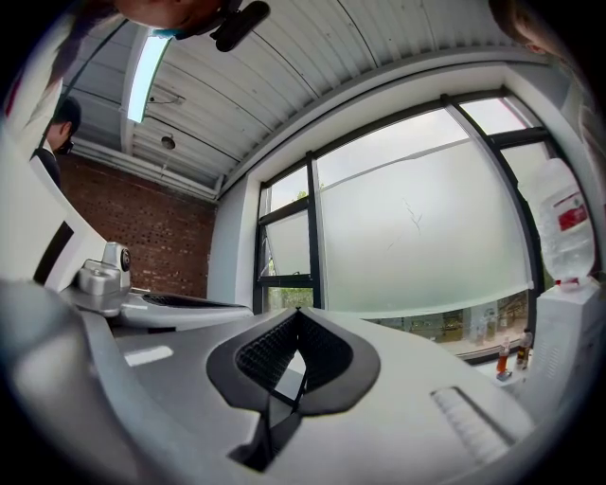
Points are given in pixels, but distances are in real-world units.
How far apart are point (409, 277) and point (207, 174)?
306.9 cm

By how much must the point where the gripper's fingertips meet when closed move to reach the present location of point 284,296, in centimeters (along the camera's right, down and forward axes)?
(-18.1, 57.1, 136.0)

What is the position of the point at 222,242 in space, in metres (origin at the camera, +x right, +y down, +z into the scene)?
(-1.179, 0.066, 1.963)

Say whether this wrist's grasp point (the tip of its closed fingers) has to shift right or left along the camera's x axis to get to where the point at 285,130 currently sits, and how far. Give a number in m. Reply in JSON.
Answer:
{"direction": "left", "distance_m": 0.176}

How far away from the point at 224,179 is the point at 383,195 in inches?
97.04

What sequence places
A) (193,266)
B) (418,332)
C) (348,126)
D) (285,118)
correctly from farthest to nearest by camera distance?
(193,266) > (285,118) > (348,126) > (418,332)

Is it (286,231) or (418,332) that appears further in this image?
(286,231)

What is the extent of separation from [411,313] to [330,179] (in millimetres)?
1326

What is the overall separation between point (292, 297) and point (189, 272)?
175.2 centimetres

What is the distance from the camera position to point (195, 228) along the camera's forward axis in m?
2.114

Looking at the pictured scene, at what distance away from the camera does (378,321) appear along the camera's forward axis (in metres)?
0.868

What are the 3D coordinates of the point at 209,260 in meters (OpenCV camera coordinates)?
(-1.576, 0.384, 2.200)

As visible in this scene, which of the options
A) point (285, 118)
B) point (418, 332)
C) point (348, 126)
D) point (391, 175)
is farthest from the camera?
point (285, 118)

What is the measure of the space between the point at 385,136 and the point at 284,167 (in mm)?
1252

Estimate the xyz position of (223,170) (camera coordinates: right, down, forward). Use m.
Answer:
(-1.324, -1.159, 2.134)

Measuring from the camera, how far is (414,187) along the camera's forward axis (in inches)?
34.41

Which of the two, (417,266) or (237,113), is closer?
(417,266)

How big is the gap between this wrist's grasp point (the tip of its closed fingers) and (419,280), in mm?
1031

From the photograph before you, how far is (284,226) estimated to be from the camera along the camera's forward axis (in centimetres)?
168.4

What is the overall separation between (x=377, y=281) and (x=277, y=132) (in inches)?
72.17

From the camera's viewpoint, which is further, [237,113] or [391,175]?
[237,113]

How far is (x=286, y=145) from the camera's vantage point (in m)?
1.460

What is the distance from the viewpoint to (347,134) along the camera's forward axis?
1303 mm

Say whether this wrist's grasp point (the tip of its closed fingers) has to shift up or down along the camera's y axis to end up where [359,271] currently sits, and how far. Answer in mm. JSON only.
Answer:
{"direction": "down", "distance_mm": 198}

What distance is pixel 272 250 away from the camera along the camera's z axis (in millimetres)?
1739

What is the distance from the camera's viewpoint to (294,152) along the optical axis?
61.42 inches

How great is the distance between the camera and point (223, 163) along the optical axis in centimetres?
199.8
